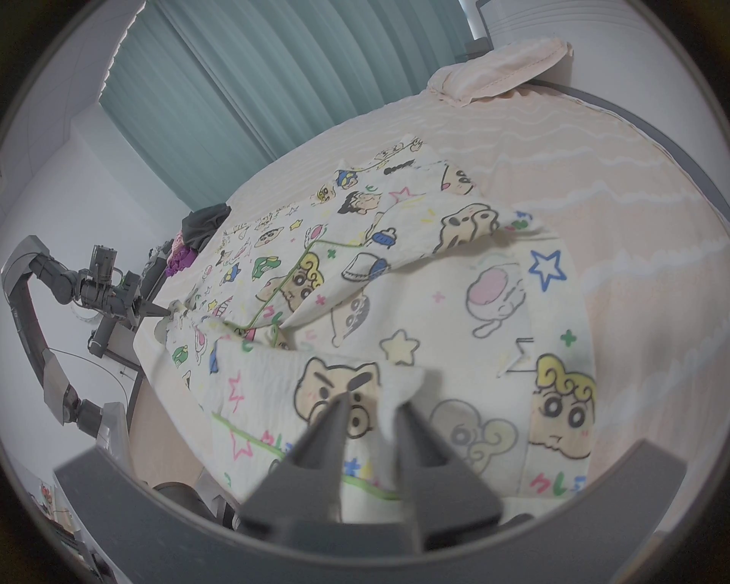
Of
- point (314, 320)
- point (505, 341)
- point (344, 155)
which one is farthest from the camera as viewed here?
point (344, 155)

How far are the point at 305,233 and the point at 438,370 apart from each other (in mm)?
228

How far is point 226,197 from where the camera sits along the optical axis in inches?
67.94

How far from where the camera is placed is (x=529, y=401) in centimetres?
6.5

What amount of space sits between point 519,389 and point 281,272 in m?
0.23

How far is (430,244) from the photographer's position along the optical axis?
0.12m

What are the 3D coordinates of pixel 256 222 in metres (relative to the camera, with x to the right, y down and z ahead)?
(-0.228, -0.148, 0.368)

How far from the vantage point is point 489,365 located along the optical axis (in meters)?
0.08

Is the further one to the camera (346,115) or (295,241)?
(346,115)

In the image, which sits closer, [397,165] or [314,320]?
[314,320]

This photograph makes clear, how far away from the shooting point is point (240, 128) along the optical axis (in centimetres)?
115.6

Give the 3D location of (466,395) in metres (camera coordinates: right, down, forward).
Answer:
(0.049, 0.050, 0.081)

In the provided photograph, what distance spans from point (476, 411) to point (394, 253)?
0.10 metres

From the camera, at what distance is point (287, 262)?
0.751ft

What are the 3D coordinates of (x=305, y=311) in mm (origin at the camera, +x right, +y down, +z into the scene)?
(-43, 14, 140)

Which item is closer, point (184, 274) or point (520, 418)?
point (520, 418)

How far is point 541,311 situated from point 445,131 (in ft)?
1.12

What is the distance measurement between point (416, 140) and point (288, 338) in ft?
1.05

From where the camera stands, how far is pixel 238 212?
62.7 centimetres

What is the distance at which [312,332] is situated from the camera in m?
0.15

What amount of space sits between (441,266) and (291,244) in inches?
7.84

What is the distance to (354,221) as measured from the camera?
0.20 metres

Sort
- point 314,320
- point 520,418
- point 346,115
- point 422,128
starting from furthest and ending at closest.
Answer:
point 346,115
point 422,128
point 314,320
point 520,418
